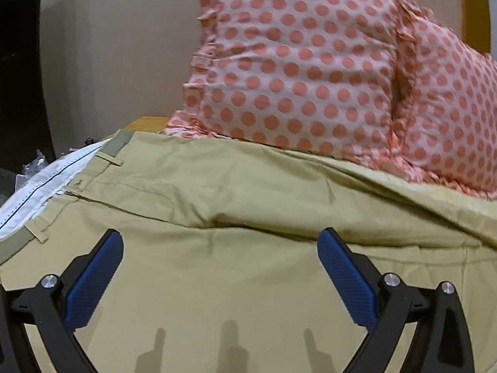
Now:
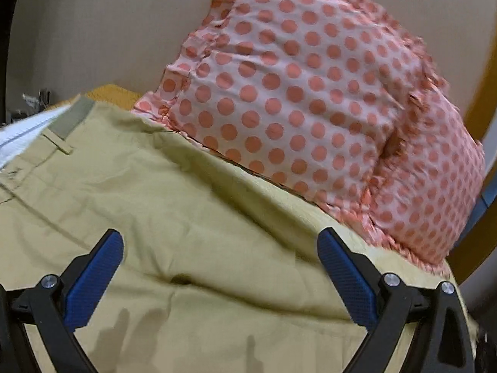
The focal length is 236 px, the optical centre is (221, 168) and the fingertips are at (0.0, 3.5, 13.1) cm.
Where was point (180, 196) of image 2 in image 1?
[212, 171]
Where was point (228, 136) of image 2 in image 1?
[248, 122]
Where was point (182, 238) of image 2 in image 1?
[217, 195]
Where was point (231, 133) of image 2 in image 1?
[250, 119]
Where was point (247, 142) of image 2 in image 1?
[266, 122]
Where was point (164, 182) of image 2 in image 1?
[198, 165]
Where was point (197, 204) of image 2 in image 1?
[228, 172]
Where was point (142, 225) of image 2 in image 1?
[183, 191]
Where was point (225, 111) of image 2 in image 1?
[239, 102]
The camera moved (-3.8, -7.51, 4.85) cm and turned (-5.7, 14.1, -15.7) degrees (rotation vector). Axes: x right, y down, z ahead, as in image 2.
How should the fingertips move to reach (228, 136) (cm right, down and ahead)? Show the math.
Match in image 1: (248, 122)
Lens distortion: small
With the camera's turn undone = (248, 122) rotated by (5.7, -14.1, 15.7) degrees = (205, 99)
Parallax in y = 99 − 136 = -37 px
Pixels from centre = 99 − 168 = -69 px
Depth = (focal length × move down − pixels from centre × move ahead) / parallax = (236 × (-7.51) − (-69) × 4.85) / (-37) = (-1772.36 − (-334.65)) / (-37) = -1437.71 / (-37) = 38.9 cm
Right of the camera = (x − centre x) × depth / focal length = (228 − 221) × 38.9 / 236 = 1.2 cm
Down from the camera = (y − centre y) × depth / focal length = (136 − 168) × 38.9 / 236 = -5.3 cm
From the fingertips = (right, down, depth) − fingertips = (1.2, -5.3, 38.9) − (0.0, 3.5, 13.1) = (1.2, -8.8, 25.8) cm
Between the fingers? no
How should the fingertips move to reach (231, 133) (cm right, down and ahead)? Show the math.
Match in image 1: (250, 119)
Lens distortion: small
With the camera's turn undone = (250, 119) rotated by (5.7, -14.1, 15.7) degrees = (208, 96)
Parallax in y = 96 − 133 = -37 px
Pixels from centre = 96 − 168 = -72 px
Depth = (focal length × move down − pixels from centre × move ahead) / parallax = (236 × (-7.51) − (-72) × 4.85) / (-37) = (-1772.36 − (-349.2)) / (-37) = -1423.16 / (-37) = 38.5 cm
Right of the camera = (x − centre x) × depth / focal length = (231 − 221) × 38.5 / 236 = 1.6 cm
Down from the camera = (y − centre y) × depth / focal length = (133 − 168) × 38.5 / 236 = -5.7 cm
From the fingertips = (right, down, depth) − fingertips = (1.6, -5.7, 38.5) − (0.0, 3.5, 13.1) = (1.6, -9.2, 25.4) cm
Between the fingers? no
